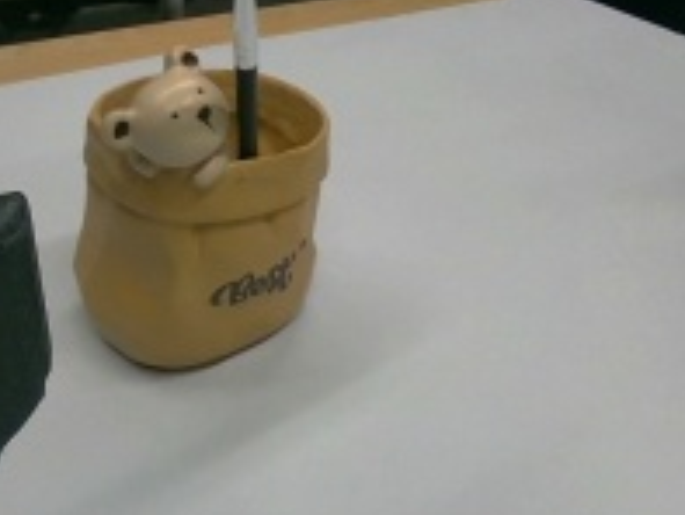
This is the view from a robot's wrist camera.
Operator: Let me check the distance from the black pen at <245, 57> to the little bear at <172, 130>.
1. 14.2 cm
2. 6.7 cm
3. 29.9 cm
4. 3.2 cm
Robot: 4.
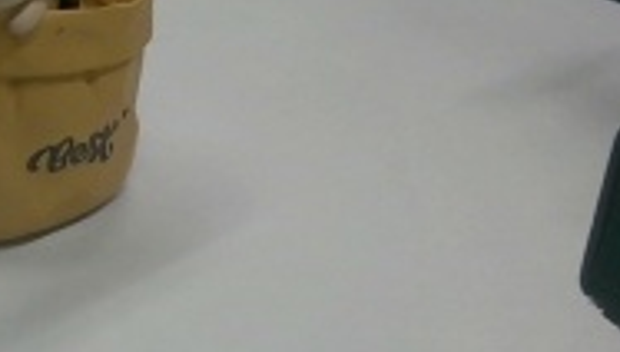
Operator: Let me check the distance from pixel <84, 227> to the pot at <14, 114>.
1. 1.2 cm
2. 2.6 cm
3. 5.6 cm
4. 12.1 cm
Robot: 3.
